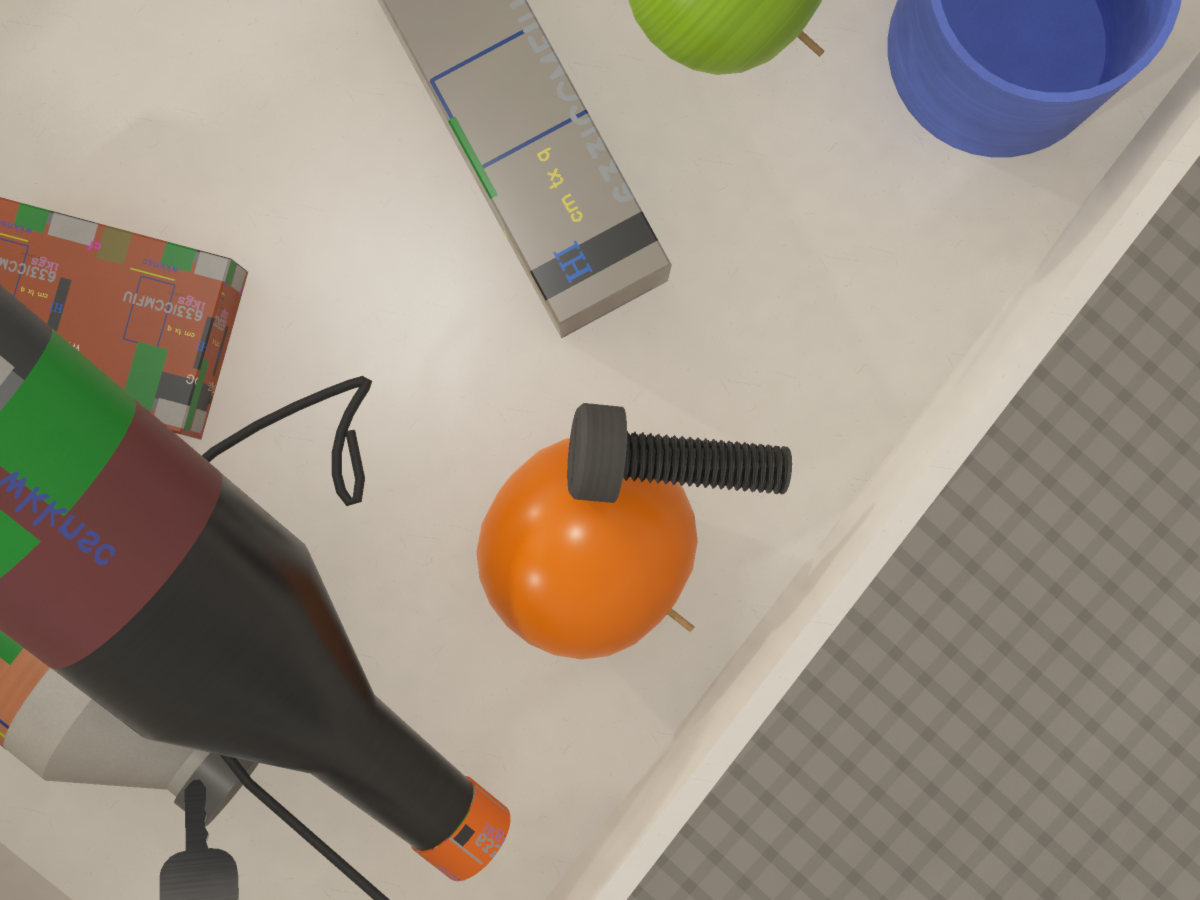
1. How far from the camera would you say the bottle at pixel (195,603) is?
A) 7.9 inches
B) 5.0 inches
C) 12.5 inches
D) 19.6 inches
D) 19.6 inches
2. How far from the camera would you say the bolt at pixel (663,459) is?
A) 21.5 inches
B) 40.7 inches
C) 77.1 inches
A) 21.5 inches
3. How far from the camera would you say the surface at (103,892) is?
A) 12.8 inches
B) 24.5 inches
B) 24.5 inches
